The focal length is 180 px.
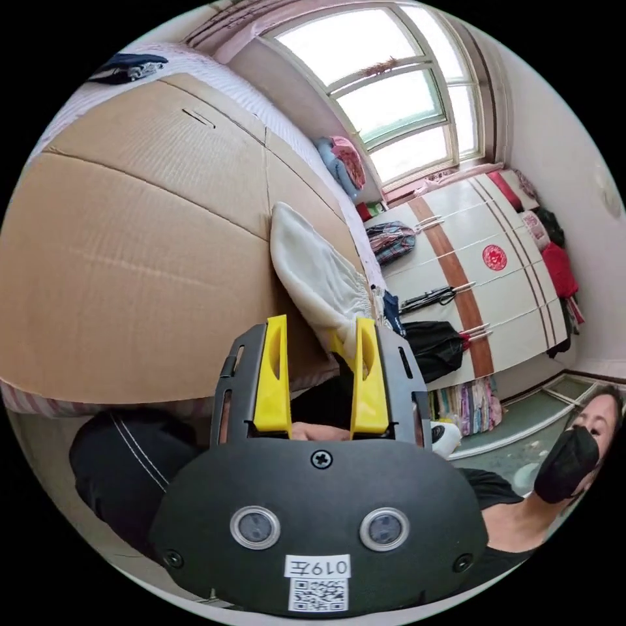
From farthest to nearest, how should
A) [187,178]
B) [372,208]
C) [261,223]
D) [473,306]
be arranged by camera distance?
[372,208] > [473,306] > [261,223] > [187,178]

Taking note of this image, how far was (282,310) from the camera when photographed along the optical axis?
0.358 m

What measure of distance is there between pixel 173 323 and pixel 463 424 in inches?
117.58

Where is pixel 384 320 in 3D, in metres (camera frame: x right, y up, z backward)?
(0.434, -0.027, -1.115)

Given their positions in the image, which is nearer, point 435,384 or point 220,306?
point 220,306

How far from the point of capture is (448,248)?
2.075 metres

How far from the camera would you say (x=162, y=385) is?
148 mm

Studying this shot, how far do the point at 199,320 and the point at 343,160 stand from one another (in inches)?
86.40

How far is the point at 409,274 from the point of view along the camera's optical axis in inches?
92.98

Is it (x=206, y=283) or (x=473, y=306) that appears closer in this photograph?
(x=206, y=283)

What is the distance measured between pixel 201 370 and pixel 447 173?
161.24 inches

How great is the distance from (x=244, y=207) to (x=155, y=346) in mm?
337

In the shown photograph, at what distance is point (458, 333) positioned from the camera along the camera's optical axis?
1.882m

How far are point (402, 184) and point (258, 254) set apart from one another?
3667mm

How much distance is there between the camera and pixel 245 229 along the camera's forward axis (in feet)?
1.102

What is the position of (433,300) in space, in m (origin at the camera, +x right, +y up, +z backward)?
(1.553, 0.201, -2.122)

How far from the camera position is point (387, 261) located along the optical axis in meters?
2.446

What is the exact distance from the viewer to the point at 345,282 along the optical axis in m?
0.588

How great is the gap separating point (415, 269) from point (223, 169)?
8.527 ft

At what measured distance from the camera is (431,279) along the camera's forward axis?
2191mm

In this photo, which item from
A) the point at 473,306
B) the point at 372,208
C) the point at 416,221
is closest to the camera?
the point at 473,306

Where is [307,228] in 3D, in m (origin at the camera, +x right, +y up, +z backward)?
(-0.023, 0.239, -0.468)
